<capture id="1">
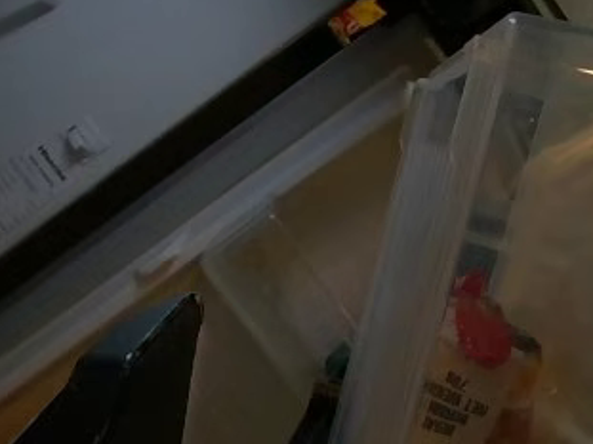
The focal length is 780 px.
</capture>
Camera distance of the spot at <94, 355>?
Roughly 8.8 centimetres from the viewpoint.

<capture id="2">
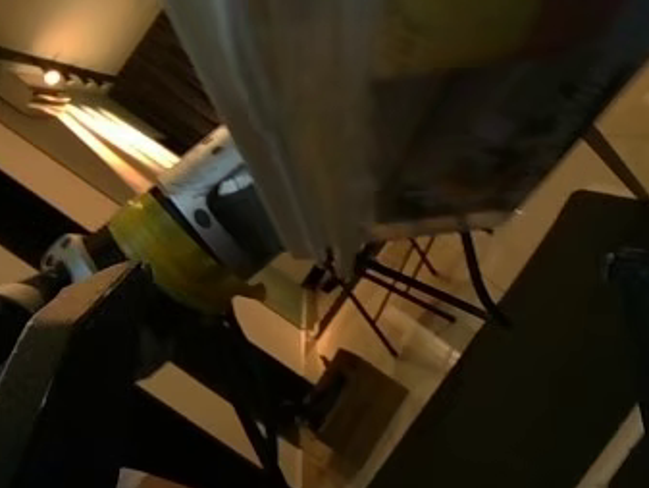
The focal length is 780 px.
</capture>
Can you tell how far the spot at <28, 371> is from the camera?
The depth is 8.2 centimetres.

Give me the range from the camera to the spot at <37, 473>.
7.6 centimetres.

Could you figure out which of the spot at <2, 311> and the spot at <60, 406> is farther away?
The spot at <2, 311>.

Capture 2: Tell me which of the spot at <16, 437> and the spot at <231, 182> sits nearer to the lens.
The spot at <16, 437> is closest.

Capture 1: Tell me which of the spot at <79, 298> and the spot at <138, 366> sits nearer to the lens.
The spot at <138, 366>.

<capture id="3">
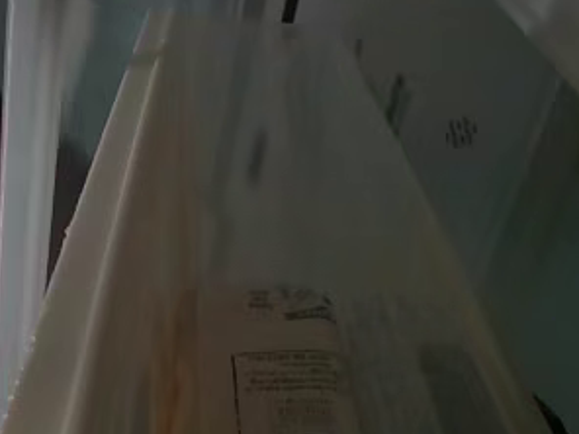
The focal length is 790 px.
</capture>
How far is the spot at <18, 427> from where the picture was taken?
7.1 centimetres.

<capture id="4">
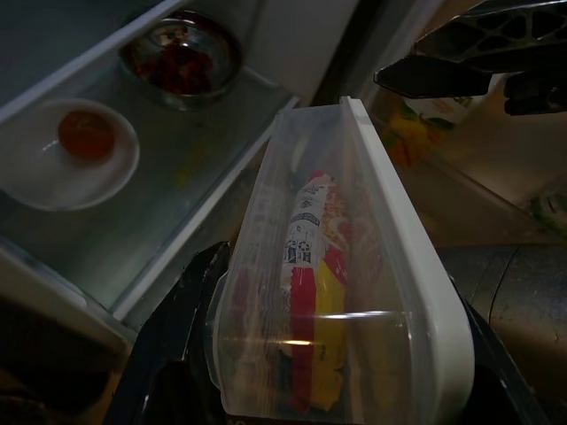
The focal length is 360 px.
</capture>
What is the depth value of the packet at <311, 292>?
Somewhere near 8.3 centimetres.

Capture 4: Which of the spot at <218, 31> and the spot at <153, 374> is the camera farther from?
Probably the spot at <218, 31>.

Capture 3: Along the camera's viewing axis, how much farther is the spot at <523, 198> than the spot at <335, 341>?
Around 25.2 centimetres, I think.

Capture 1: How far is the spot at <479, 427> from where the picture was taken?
It's 16.6 centimetres away.

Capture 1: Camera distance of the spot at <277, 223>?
The depth is 58.8 centimetres.

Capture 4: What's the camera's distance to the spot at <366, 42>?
51.3 centimetres, roughly.

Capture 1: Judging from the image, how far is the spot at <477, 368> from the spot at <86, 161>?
Best guess: 50.6 centimetres.

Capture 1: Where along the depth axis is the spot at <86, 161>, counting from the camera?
61.8 centimetres, roughly.

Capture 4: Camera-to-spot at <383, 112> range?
Estimated at 53.5 centimetres.

